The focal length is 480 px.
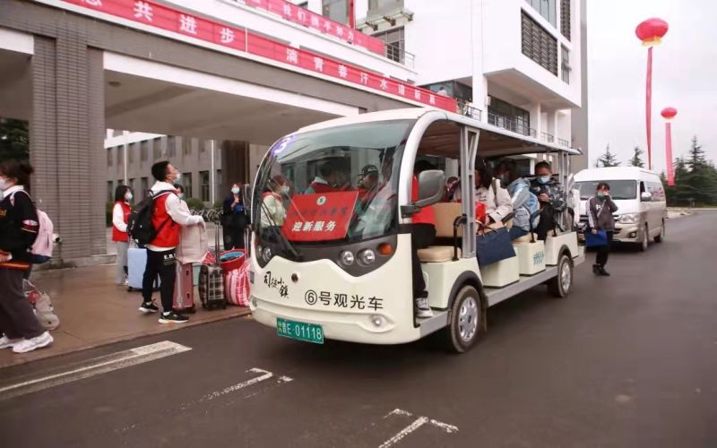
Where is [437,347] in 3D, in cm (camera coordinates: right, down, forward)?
(75, 117, 458)

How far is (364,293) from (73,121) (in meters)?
8.66

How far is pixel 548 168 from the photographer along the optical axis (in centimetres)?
723

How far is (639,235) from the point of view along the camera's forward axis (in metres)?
12.2

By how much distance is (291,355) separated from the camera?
464cm

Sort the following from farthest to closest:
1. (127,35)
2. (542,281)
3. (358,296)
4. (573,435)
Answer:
(127,35), (542,281), (358,296), (573,435)

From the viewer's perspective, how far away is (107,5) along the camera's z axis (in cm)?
1002

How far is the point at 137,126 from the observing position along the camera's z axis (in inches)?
696

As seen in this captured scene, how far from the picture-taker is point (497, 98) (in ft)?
95.7

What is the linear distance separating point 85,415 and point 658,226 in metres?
15.7

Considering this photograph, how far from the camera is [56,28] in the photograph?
935 centimetres

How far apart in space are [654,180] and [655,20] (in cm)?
1310

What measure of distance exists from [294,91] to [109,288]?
803cm

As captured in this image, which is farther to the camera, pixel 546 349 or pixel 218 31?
pixel 218 31

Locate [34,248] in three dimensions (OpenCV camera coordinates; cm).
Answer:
(-318, 24, 475)

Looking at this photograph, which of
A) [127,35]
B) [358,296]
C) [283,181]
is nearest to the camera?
[358,296]

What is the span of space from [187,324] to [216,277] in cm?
91

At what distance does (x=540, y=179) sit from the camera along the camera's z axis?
718cm

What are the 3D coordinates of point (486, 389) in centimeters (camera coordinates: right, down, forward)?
(99, 128, 374)

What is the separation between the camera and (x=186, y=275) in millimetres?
6223

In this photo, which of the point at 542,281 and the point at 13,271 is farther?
the point at 542,281

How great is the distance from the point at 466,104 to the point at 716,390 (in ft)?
73.9

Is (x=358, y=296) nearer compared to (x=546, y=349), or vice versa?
(x=358, y=296)
